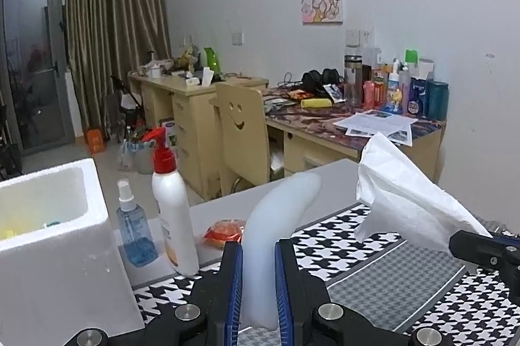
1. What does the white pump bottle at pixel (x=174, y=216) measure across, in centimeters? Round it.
4 cm
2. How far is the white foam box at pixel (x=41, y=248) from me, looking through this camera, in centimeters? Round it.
22 cm
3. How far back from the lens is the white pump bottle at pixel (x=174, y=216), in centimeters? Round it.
38 cm
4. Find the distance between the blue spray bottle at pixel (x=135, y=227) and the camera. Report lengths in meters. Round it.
0.41 m
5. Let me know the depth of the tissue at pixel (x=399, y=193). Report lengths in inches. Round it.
7 in
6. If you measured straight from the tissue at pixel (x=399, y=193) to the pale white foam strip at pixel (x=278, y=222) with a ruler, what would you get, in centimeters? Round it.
10 cm
